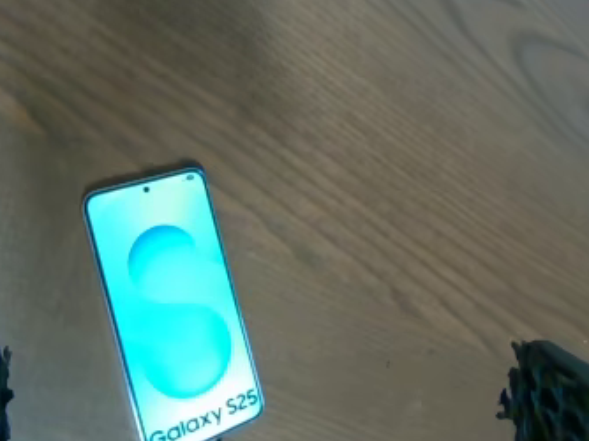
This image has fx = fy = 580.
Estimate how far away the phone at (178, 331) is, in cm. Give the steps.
Actual size ≈ 14.6 cm
Edge pixels: (139, 178), (207, 439)
Size in the image = √((207 - 139)² + (439 - 178)²) = 270 px
Distance from the camera = focal length · actual size / size in the image = 580 · 14.6 / 270 = 31.4 cm
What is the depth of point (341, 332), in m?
0.36
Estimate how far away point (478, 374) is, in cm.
41.2
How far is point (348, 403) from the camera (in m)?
0.36
